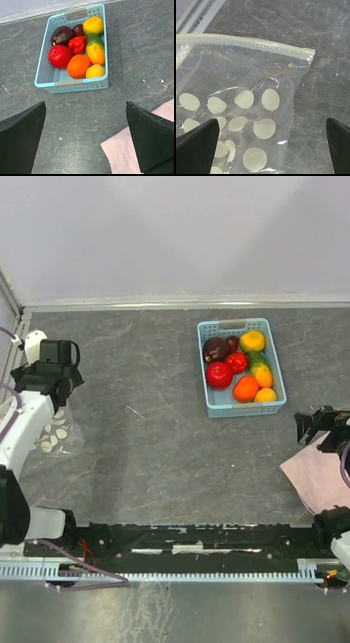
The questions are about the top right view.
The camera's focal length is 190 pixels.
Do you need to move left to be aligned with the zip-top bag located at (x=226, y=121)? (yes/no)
Yes
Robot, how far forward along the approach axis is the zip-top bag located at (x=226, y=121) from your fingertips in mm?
80mm
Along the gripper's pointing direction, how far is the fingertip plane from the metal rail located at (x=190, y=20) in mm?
217mm
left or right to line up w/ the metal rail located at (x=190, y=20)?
Left
